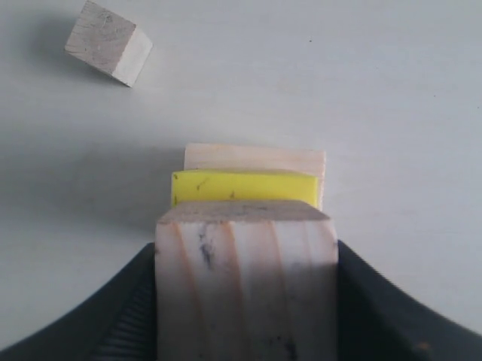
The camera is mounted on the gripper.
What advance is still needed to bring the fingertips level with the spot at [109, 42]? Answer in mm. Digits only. 160
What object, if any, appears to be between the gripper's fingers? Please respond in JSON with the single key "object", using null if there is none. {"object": "wooden block"}
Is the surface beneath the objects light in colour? Yes, the surface is light in colour.
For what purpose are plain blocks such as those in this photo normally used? Such blocks are normally used for stacking and building.
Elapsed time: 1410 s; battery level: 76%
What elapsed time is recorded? 1410 s
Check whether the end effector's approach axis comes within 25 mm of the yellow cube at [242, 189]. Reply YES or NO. YES
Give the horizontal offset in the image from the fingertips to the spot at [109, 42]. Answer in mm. 86 to the left
